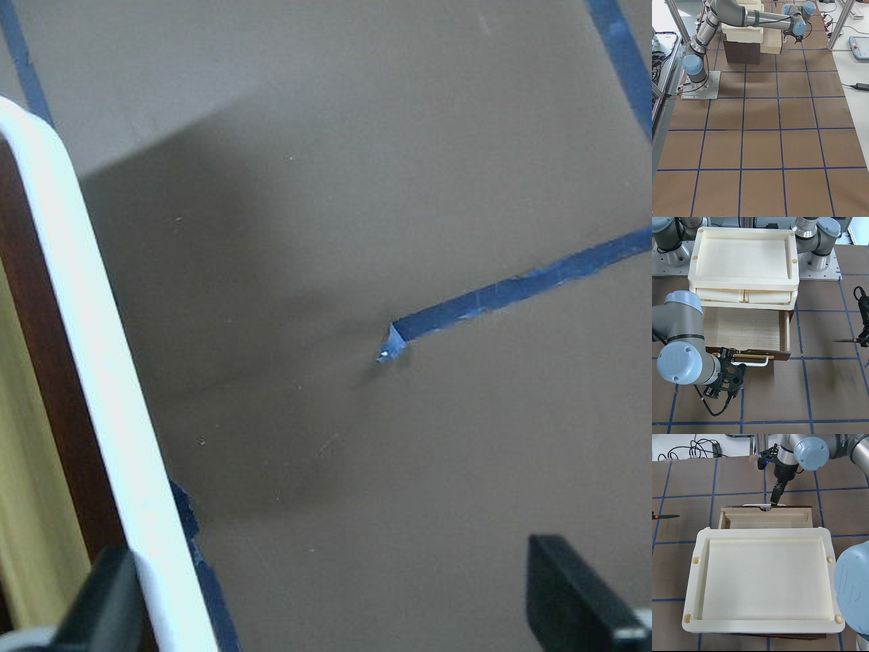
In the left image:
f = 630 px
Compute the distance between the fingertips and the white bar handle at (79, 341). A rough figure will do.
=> roughly 8 cm
